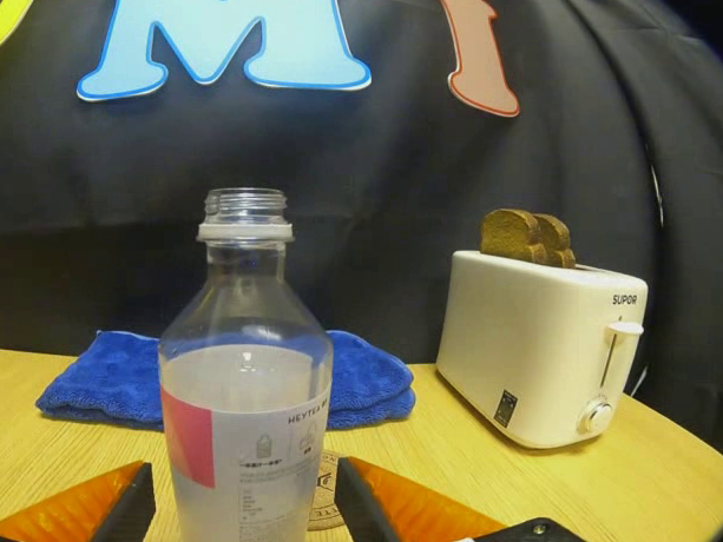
[request] which of the spot at pixel (473, 178) and the spot at pixel (98, 264) does the camera see from farther away
[reply] the spot at pixel (473, 178)
[request] which of the spot at pixel (336, 146) and the spot at pixel (503, 100) does the camera see from farther away
[reply] the spot at pixel (503, 100)
[request] which of the spot at pixel (138, 420) and the spot at pixel (412, 50) does the camera see from farther away
[reply] the spot at pixel (412, 50)
[request] What is the distance between the camera and the spot at pixel (482, 176)?
[reply] 49.6 centimetres
[request] dist the spot at pixel (98, 264) to the spot at pixel (482, 176)?
[reply] 51.0 centimetres
[request] Q: distance between the spot at pixel (138, 420) and the spot at pixel (336, 146)?
[reply] 38.0 centimetres
